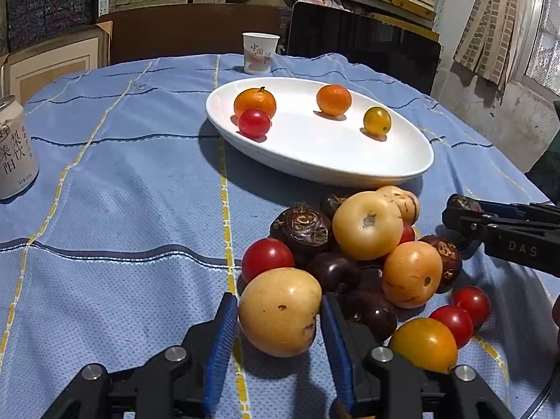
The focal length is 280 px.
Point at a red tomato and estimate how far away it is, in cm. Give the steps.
Position in the image: (270, 253)
Edges: (241, 266), (288, 249)
Span in the image = sqrt((288 - 241)^2 + (266 - 249)^2) = 50 px
True span: about 2.7 cm
Distance from the camera = focal length * true span / span in the image = 280 * 2.7 / 50 = 15.1 cm
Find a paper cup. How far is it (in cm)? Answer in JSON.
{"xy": [259, 46], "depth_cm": 45.2}
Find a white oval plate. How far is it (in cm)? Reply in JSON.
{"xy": [308, 145], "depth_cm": 28.4}
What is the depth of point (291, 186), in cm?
24.2
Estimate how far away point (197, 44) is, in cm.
108.4
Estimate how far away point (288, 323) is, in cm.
10.6
